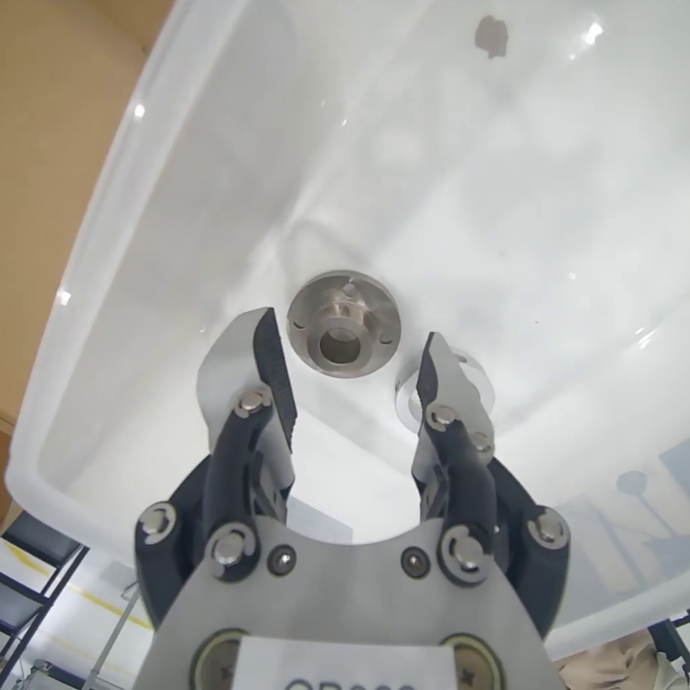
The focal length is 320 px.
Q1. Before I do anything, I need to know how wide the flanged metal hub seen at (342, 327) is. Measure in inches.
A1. roughly 2.2 in

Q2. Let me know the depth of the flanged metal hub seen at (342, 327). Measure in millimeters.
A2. roughly 152 mm

